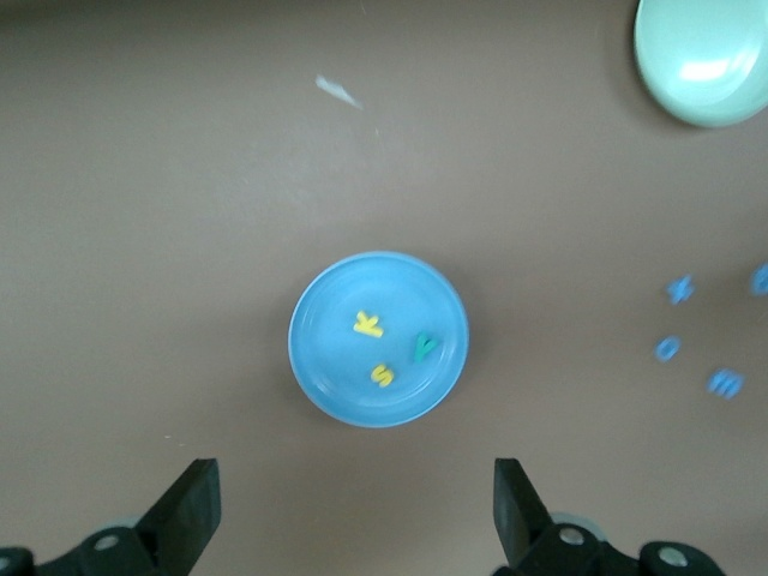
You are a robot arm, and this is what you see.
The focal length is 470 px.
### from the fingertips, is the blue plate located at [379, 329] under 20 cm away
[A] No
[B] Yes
A

